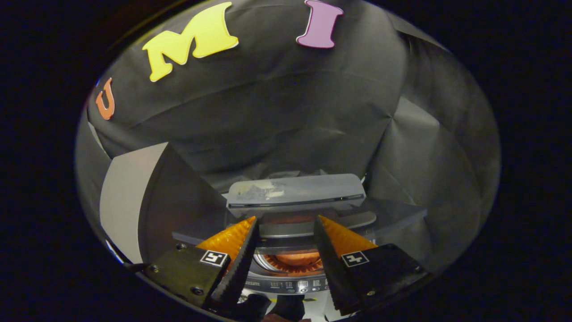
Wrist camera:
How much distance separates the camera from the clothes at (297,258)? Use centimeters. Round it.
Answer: 63 cm.
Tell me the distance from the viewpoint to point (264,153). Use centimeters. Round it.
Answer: 80 cm.
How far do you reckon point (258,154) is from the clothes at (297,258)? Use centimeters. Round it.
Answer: 69 cm.
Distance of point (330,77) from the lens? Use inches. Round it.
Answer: 17 in.
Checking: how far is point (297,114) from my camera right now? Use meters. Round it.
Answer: 0.59 m.
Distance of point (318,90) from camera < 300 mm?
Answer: No.
